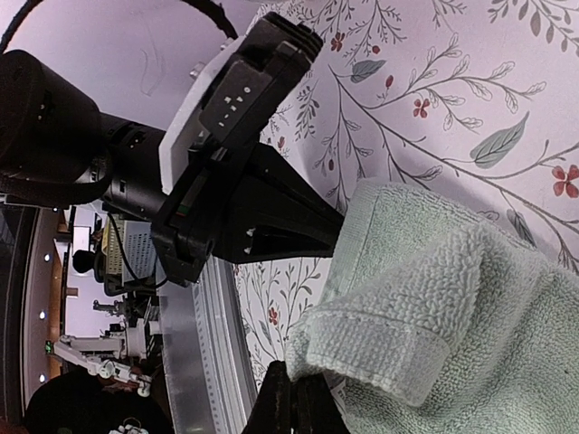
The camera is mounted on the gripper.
> Which is nearer in depth, the surface at (41, 290) or the surface at (498, 323)?
The surface at (498, 323).
> Which is nearer in depth, the surface at (345, 283) or the surface at (503, 404)?
The surface at (503, 404).
> Which is nearer in depth, the surface at (367, 77) or the surface at (282, 213)?
The surface at (282, 213).
> Camera distance of the surface at (149, 128), in millimetres?
Approx. 170 mm.
